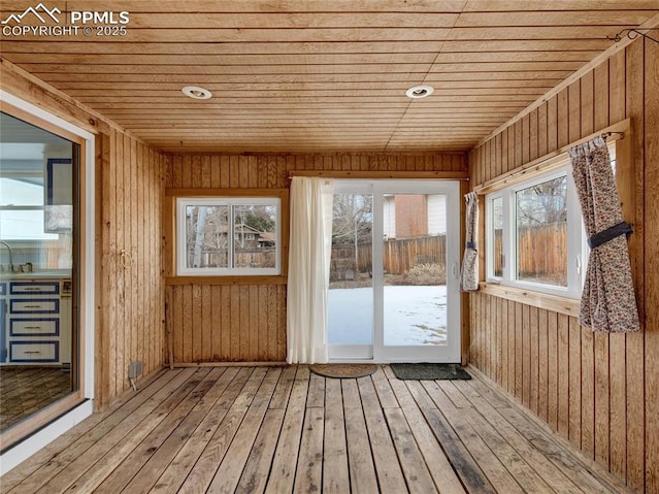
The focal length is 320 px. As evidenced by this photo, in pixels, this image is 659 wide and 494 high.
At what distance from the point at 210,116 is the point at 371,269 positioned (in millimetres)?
2161

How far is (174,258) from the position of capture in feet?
11.7

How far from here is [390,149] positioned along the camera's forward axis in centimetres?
341

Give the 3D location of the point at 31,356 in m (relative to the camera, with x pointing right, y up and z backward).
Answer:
(-2.11, -0.78, -2.28)

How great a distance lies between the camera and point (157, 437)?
2166mm

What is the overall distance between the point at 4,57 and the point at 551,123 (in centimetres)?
336

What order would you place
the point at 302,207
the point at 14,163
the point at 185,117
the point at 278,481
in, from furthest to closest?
the point at 302,207
the point at 185,117
the point at 14,163
the point at 278,481

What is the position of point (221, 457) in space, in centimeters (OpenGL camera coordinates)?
(-66, -128, -195)

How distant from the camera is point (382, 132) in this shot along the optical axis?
116 inches

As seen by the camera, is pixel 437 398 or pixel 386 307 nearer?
pixel 437 398

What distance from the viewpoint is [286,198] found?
355 cm

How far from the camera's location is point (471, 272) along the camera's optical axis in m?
3.22

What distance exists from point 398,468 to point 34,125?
315 centimetres

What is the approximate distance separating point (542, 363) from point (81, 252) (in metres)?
3.56

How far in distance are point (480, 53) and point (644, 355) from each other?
5.79ft

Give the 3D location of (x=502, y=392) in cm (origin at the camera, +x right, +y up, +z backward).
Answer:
(151, -127, -279)

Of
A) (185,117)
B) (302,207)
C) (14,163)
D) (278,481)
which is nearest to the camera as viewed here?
(278,481)

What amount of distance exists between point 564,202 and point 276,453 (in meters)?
2.54

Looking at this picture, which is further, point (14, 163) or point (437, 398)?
point (437, 398)

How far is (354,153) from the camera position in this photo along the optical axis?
3.52 metres

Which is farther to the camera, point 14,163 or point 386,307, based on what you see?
point 386,307

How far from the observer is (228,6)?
142 centimetres

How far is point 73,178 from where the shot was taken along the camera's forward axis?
2457 mm
